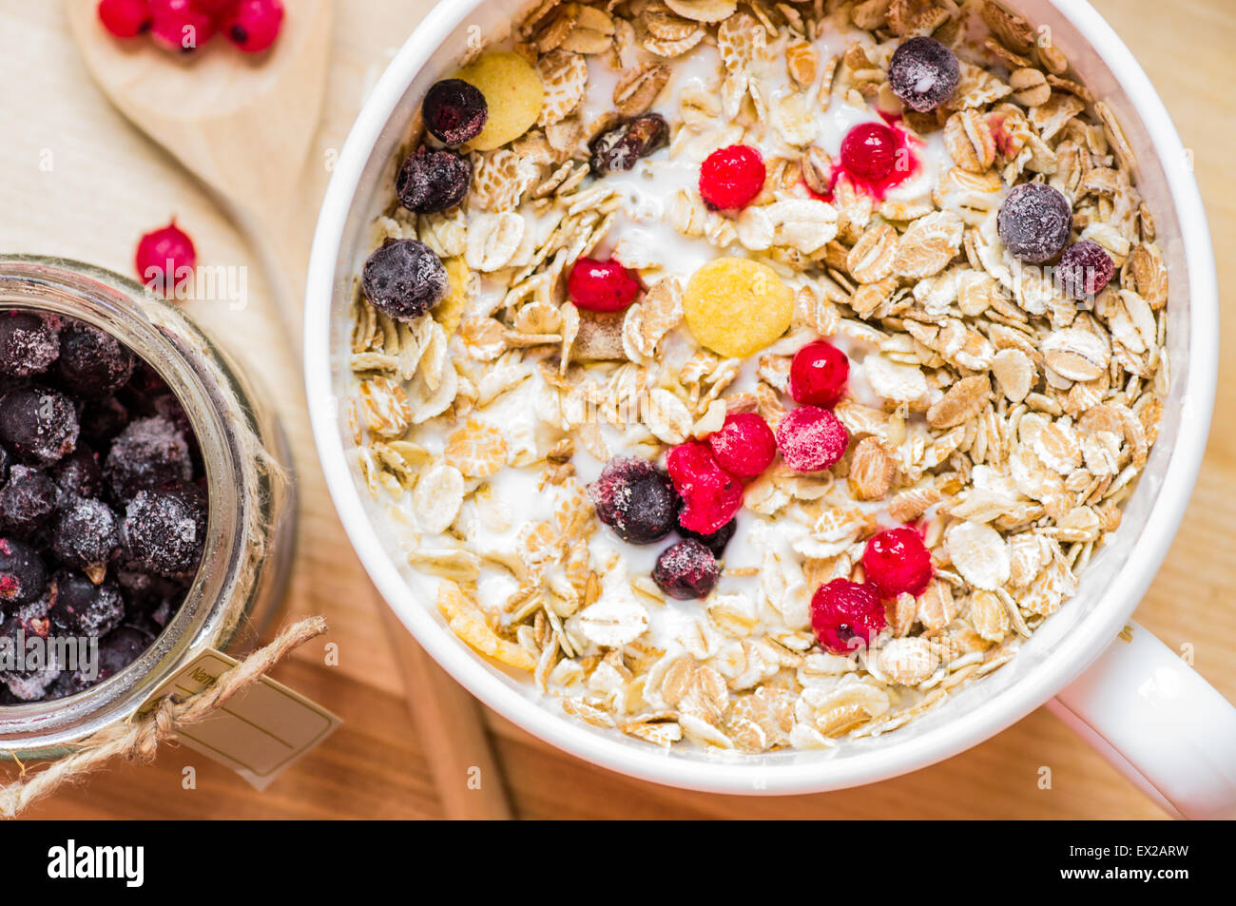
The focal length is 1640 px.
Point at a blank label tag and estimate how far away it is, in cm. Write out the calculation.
Location: (250, 721)
Edges: (161, 686), (314, 745)
Size in the image = √((314 - 161)² + (745 - 686)²) = 164 px
Physical size ≈ 2.2 cm
Depth = focal length × physical size / size in the image = 1640 × 2.2 / 164 = 22.0 cm
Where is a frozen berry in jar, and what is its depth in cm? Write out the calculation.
Location: (164, 530)
Edges: (144, 570), (189, 485)
Size in the image = √((189 - 144)² + (570 - 485)²) = 96 px
Physical size ≈ 1.2 cm
Depth = focal length × physical size / size in the image = 1640 × 1.2 / 96 = 20.5 cm
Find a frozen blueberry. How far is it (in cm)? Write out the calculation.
Location: (635, 499)
Edges: (604, 469), (668, 531)
Size in the image = √((668 - 604)² + (531 - 469)²) = 89 px
Physical size ≈ 1.2 cm
Depth = focal length × physical size / size in the image = 1640 × 1.2 / 89 = 22.1 cm
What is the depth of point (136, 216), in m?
0.238
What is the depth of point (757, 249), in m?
0.221
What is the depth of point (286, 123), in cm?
23.4
